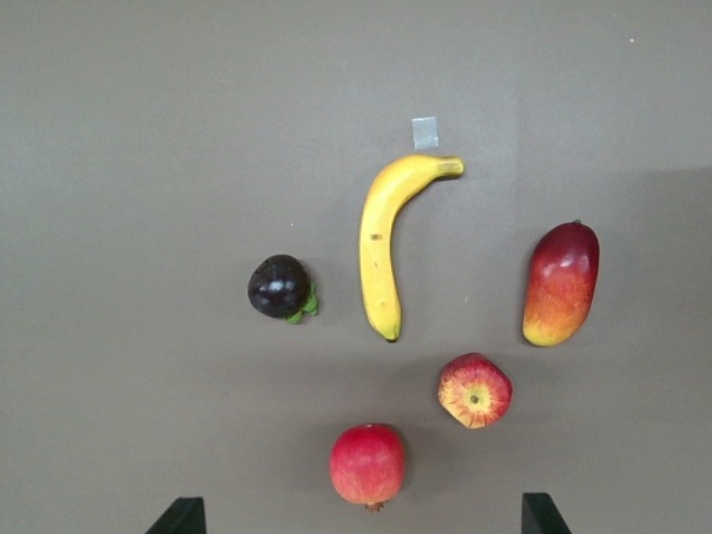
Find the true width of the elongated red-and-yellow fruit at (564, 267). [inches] 2.4 in
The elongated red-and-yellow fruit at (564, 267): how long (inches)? 4.6 in
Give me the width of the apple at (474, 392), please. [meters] 0.071 m
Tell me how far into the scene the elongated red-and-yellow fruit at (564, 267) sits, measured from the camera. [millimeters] 485 mm
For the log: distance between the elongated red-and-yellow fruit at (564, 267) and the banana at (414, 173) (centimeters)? 16.5 cm
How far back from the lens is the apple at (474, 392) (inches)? 19.8 in
